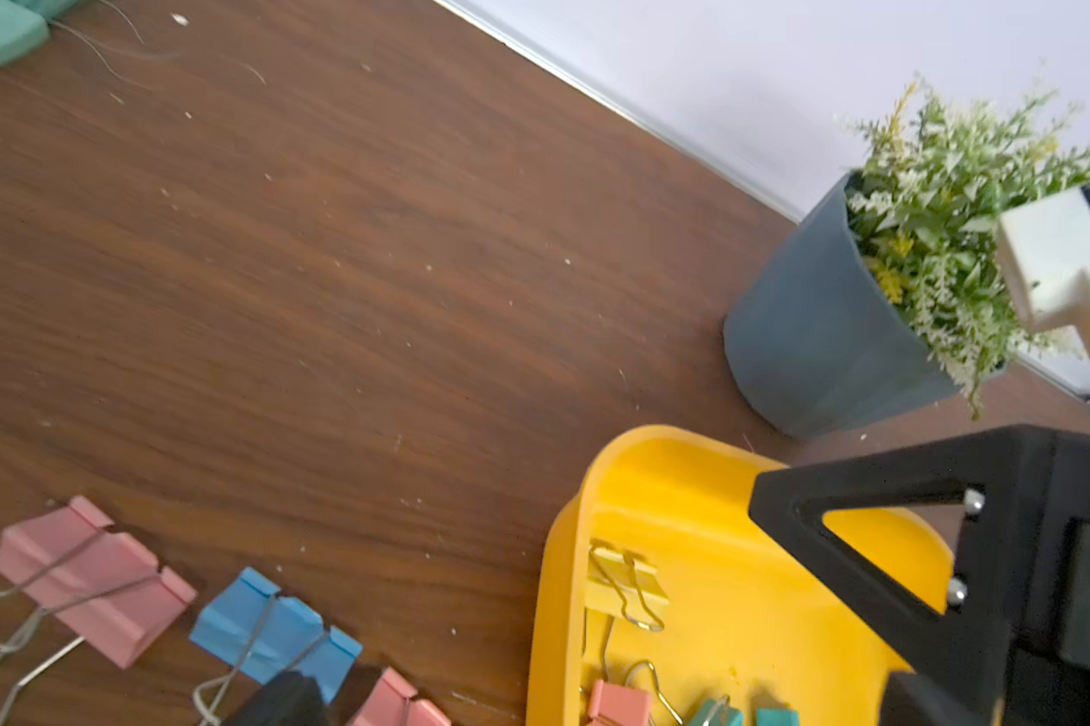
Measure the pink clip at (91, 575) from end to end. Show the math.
Real size: about 5.3 cm
Endpoints: (25, 521), (161, 632)
Apparent size = sqrt((161 - 25)^2 + (632 - 521)^2) = 176 px
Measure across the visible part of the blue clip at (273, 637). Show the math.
Real size: about 5.1 cm
Endpoints: (214, 599), (341, 682)
Apparent size = sqrt((341 - 214)^2 + (682 - 599)^2) = 152 px
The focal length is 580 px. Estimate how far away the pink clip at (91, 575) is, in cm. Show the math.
Distance = focal length * real size / apparent size = 580 * 5.3 / 176 = 17.5 cm
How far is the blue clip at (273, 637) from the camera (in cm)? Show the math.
Distance = focal length * real size / apparent size = 580 * 5.1 / 152 = 19.5 cm
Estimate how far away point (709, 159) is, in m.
0.533
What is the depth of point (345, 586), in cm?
23.3
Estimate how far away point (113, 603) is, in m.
0.183
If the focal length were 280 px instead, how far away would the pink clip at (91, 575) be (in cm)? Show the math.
Distance = focal length * real size / apparent size = 280 * 5.3 / 176 = 8.4 cm
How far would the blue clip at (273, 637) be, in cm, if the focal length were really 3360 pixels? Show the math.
Distance = focal length * real size / apparent size = 3360 * 5.1 / 152 = 112.7 cm
